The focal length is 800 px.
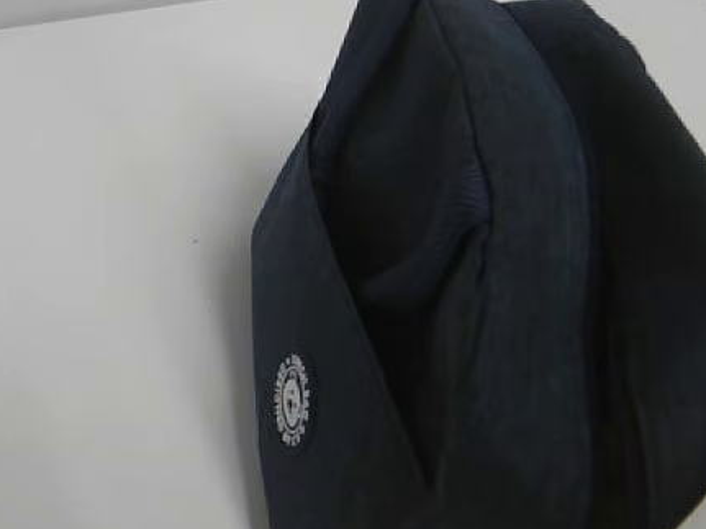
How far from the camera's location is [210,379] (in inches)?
15.41

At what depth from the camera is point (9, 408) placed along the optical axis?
357mm

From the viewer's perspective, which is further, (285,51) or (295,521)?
(285,51)

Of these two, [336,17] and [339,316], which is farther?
[336,17]

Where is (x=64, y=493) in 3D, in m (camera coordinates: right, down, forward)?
(-0.122, 0.097, 0.339)

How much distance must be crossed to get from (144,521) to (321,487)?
8.6 centimetres

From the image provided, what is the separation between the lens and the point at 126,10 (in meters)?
0.595

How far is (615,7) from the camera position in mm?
728

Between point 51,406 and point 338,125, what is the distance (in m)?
0.181

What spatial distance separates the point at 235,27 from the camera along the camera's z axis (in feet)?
1.920

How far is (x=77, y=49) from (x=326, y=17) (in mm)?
194

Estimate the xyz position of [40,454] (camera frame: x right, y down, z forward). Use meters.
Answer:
(-0.136, 0.082, 0.347)

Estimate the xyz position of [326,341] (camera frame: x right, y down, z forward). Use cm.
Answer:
(-1.0, 3.0, 31.8)

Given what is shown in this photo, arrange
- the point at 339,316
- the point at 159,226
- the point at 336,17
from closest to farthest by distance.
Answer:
the point at 339,316 → the point at 159,226 → the point at 336,17

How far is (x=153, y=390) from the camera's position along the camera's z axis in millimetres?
380

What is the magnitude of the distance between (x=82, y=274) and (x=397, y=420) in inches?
8.36

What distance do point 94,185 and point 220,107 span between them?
10.9 cm

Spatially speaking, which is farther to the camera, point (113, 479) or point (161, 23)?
point (161, 23)

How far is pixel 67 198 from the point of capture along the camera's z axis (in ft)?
1.449

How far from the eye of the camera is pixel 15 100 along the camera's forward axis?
1.596ft

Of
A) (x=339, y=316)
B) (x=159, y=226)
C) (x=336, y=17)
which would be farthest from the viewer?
(x=336, y=17)

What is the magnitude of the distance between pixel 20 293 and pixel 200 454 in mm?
123

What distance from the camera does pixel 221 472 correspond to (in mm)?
364
